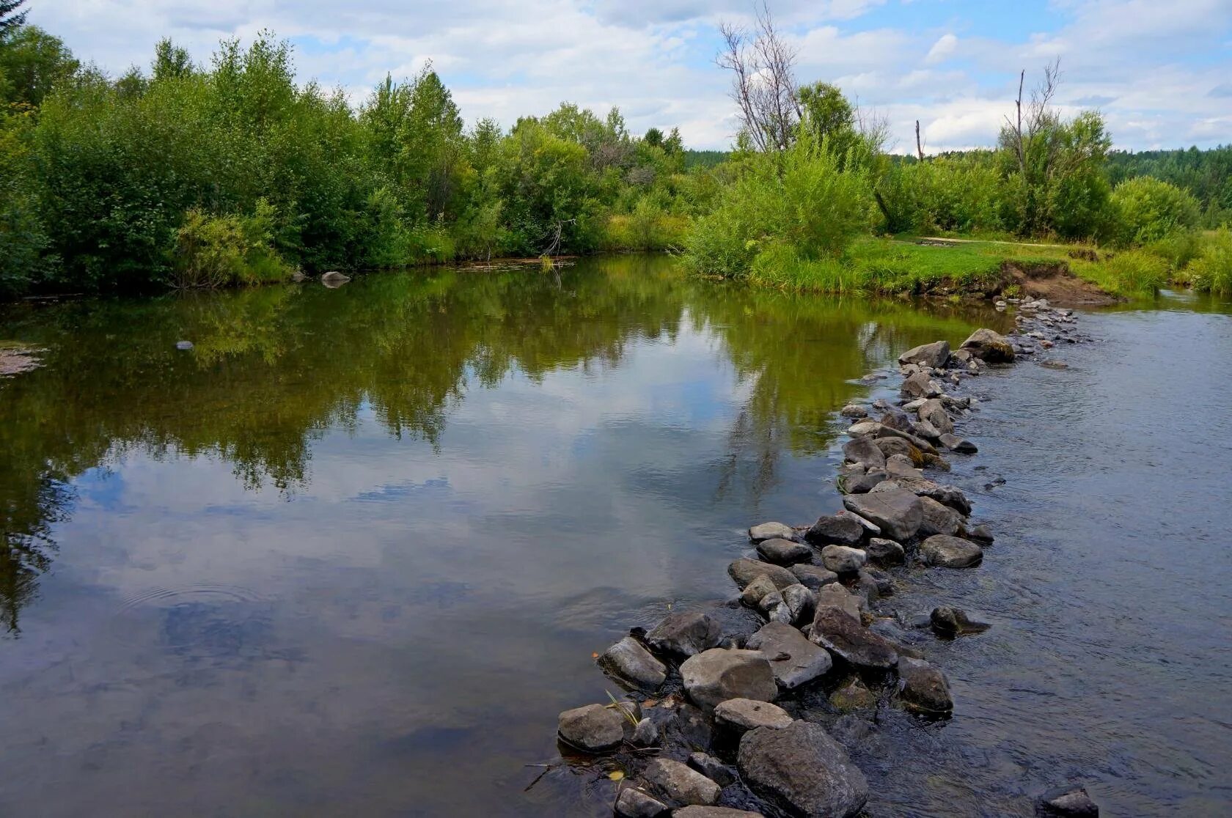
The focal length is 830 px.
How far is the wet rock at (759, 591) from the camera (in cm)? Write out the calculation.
Endpoints: (741, 603), (772, 579)
Real size ≈ 32.3 cm
Apparent size = √((772 - 741)² + (603 - 579)²) = 39 px
Distance from the camera = focal length × real size / apparent size = 830 × 32.3 / 39 = 687.4 cm
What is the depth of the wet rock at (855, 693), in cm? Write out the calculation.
Endpoints: (828, 697), (876, 697)
Real size ≈ 33.1 cm
Apparent size = 876 - 828 = 48 px
Distance from the camera = focal length × real size / apparent size = 830 × 33.1 / 48 = 572.4 cm
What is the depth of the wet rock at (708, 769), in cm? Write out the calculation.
Endpoints: (690, 754), (734, 781)
Real size ≈ 30.8 cm
Apparent size = √((734 - 690)² + (781 - 754)²) = 52 px
Distance from the camera = focal length × real size / apparent size = 830 × 30.8 / 52 = 491.6 cm
